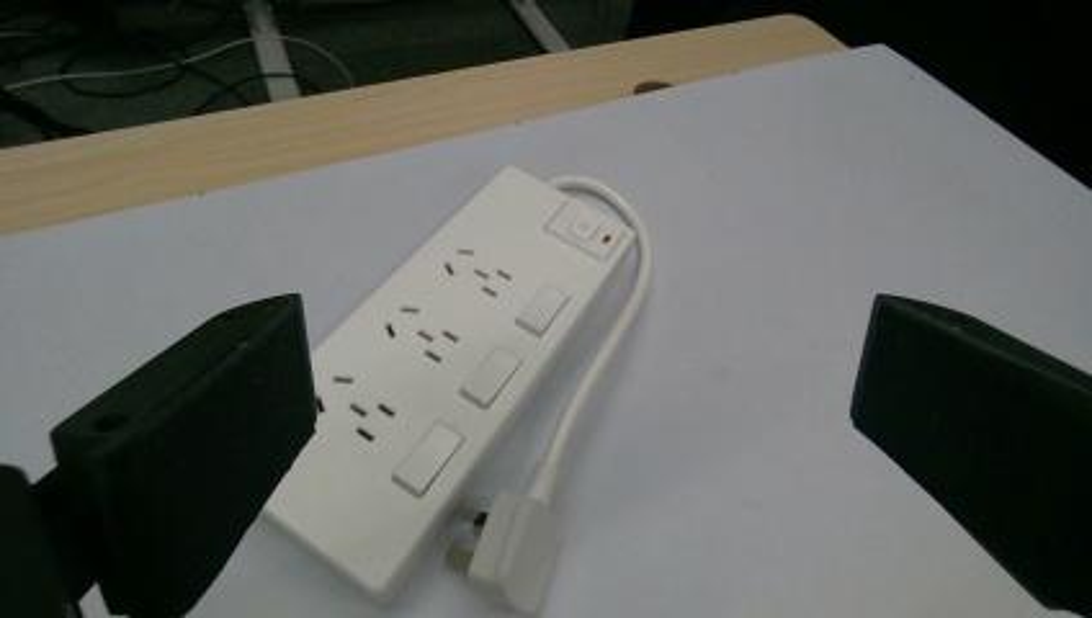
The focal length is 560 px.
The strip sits 242 millimeters from the camera.
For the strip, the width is 86 millimeters.
